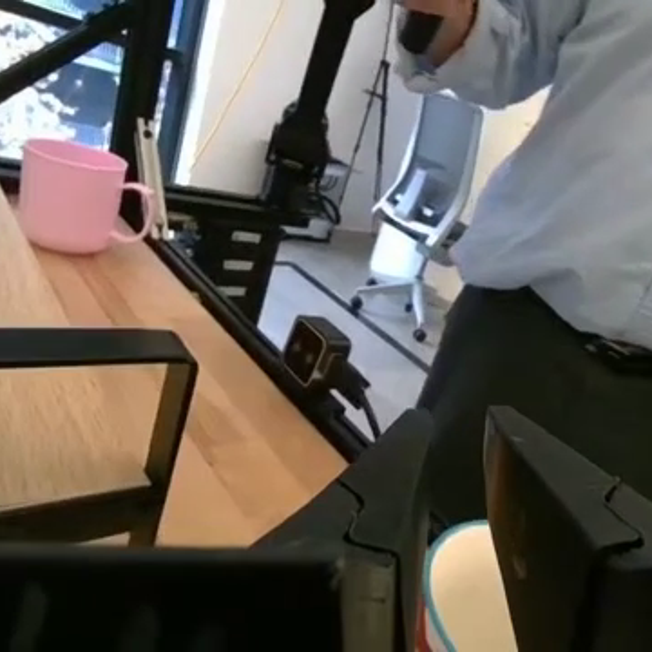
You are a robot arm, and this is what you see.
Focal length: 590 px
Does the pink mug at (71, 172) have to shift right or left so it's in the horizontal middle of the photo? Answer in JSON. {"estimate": "right"}
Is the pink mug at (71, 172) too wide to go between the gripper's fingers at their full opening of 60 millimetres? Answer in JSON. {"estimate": true}
